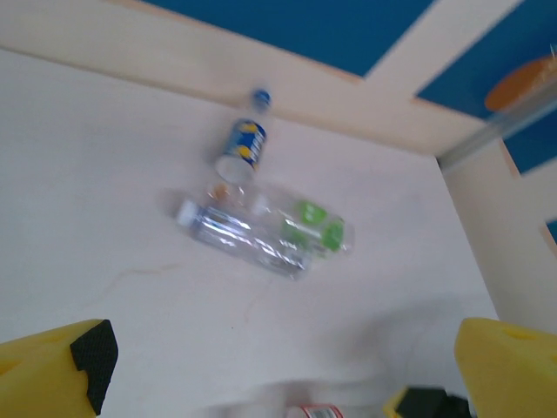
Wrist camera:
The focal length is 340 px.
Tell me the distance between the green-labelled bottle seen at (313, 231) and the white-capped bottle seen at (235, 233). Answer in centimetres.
Taking depth into account, the green-labelled bottle seen at (313, 231) and the white-capped bottle seen at (235, 233) are 10.8 centimetres apart.
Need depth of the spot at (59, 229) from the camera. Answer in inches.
The spot at (59, 229) is at a depth of 14.6 inches.
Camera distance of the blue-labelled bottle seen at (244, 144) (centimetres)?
The blue-labelled bottle seen at (244, 144) appears at a camera distance of 47.8 centimetres.
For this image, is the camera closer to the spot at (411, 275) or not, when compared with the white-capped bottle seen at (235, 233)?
No.
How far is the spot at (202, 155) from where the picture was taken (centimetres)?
The spot at (202, 155) lies at roughly 50.8 centimetres from the camera.
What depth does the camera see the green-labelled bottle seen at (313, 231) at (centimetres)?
The z-distance from the camera to the green-labelled bottle seen at (313, 231) is 47.8 centimetres.
